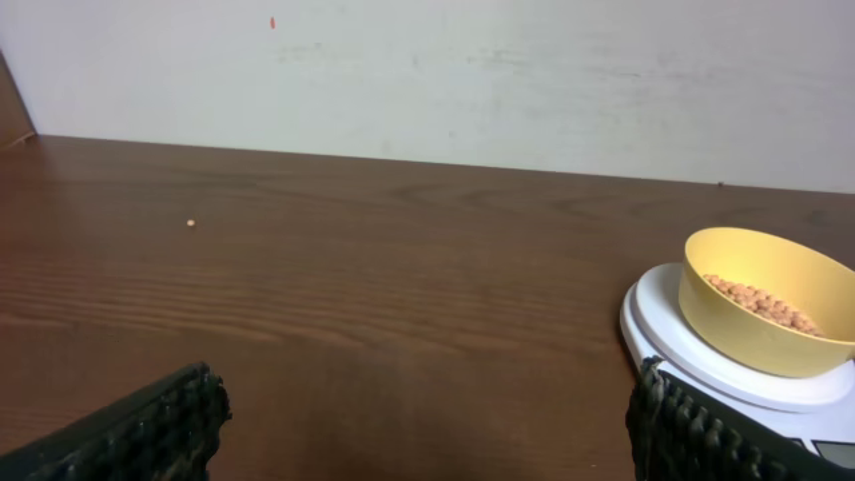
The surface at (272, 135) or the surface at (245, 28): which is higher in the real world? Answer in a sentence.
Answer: The surface at (245, 28) is higher.
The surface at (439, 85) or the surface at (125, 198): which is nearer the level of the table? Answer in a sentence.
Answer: It's the surface at (125, 198).
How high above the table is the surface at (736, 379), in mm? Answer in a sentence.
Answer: It's 35 mm up.
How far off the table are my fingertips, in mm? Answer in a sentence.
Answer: The tips are 160 mm up.
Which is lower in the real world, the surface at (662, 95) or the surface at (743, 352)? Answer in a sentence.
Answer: The surface at (743, 352) is lower.
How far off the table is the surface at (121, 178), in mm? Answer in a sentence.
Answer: It's 0 mm up.
